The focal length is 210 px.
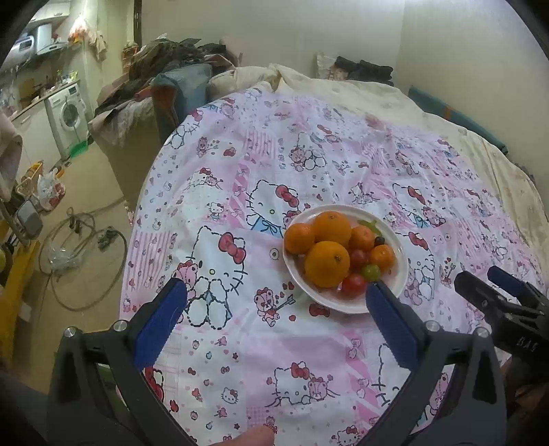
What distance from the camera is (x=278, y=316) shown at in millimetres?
237

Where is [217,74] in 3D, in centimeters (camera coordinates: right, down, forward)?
(-24.5, -60.7, 70.7)

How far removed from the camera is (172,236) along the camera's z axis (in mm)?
290

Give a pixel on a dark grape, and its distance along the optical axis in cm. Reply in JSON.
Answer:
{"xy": [379, 241], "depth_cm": 31.1}

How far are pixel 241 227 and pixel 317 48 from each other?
1.59 meters

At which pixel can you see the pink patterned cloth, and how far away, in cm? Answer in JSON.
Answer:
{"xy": [240, 343], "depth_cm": 20.0}

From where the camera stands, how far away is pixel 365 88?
106.5 centimetres

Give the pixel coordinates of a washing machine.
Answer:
[67,113]

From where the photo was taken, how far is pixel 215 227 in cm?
29.1

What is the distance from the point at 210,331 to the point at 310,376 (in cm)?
12.2

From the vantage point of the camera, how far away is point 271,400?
158 mm

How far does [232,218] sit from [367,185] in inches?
12.01

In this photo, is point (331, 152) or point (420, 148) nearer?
point (331, 152)

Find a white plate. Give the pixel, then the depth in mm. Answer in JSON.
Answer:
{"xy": [400, 274], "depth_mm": 268}

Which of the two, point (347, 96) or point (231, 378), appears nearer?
point (231, 378)

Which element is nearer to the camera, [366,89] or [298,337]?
[298,337]

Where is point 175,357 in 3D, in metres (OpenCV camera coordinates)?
(-0.106, 0.146, 0.172)

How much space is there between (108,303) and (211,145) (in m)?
0.77

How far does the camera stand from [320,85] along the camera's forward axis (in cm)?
105.9

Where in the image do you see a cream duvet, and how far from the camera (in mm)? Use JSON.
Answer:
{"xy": [377, 93], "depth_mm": 1038}

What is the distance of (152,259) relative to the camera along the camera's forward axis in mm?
278

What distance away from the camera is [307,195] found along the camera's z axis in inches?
15.36

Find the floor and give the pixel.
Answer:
(79,240)
